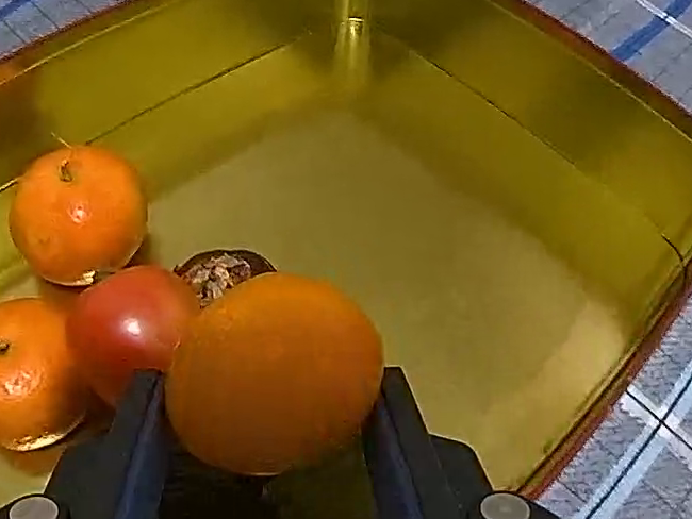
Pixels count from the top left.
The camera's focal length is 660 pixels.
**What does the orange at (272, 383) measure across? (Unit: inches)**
My estimate is 1.3 inches.

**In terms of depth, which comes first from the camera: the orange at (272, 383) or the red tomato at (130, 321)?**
Pretty sure it's the orange.

